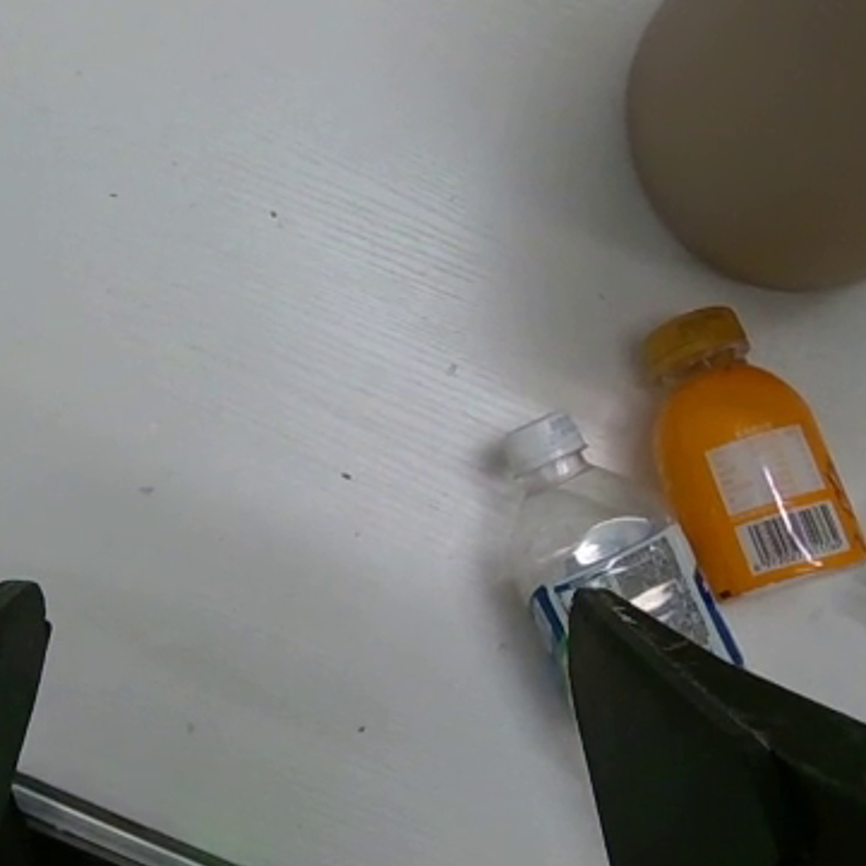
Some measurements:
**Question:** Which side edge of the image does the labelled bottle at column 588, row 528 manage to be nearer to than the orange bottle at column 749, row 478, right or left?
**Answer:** left

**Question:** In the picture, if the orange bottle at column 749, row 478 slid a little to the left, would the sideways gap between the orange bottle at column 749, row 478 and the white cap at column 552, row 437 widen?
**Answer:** no

